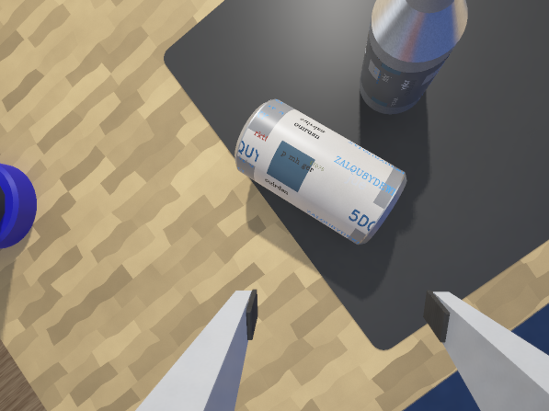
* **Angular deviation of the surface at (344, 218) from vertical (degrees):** 47 degrees
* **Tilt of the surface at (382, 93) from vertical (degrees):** 0 degrees
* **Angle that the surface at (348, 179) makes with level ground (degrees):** 3 degrees
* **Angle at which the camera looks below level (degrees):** 78 degrees
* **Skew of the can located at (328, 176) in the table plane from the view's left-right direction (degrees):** 32 degrees
